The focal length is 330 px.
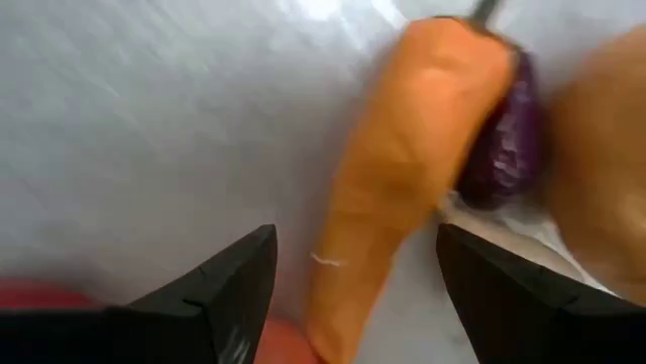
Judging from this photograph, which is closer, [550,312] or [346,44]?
[550,312]

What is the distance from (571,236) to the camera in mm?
124

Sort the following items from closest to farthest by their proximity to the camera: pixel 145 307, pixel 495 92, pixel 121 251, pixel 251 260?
pixel 145 307, pixel 251 260, pixel 495 92, pixel 121 251

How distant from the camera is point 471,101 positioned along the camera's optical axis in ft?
0.34

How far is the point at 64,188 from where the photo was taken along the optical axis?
12.5 centimetres

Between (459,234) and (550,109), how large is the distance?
0.250 feet

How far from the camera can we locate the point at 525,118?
0.12 metres

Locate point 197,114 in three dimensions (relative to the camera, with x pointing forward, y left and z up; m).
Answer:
(0.122, 0.048, 0.026)

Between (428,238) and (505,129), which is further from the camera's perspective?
(428,238)

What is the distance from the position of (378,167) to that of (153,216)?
94 mm

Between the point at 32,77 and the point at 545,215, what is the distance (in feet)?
0.69

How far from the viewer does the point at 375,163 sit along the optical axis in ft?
0.34

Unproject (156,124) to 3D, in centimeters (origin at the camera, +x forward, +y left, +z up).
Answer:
(12.2, 6.3, 2.2)

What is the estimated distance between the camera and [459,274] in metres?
0.09

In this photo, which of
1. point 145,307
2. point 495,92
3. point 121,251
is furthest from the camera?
point 121,251

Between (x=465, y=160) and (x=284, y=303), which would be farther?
(x=284, y=303)

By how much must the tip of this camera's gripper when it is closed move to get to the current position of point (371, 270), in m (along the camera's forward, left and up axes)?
(0.010, -0.006, -0.013)

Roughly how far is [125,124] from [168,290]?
8.3 cm

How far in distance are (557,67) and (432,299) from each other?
117mm

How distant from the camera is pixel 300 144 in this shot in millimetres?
130

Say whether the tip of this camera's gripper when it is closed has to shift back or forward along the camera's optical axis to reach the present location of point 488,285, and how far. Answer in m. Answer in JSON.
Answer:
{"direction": "back", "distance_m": 0.032}

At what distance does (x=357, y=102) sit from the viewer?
12.7 centimetres

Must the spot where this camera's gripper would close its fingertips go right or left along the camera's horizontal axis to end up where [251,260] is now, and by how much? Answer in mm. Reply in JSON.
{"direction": "left", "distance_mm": 28}

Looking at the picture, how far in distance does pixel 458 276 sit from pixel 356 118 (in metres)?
0.07

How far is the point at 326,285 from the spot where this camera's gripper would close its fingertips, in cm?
2.5

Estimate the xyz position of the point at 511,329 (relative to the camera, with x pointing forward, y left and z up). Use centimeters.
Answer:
(7.0, -4.0, -3.1)

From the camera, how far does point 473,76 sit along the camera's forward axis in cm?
10.2
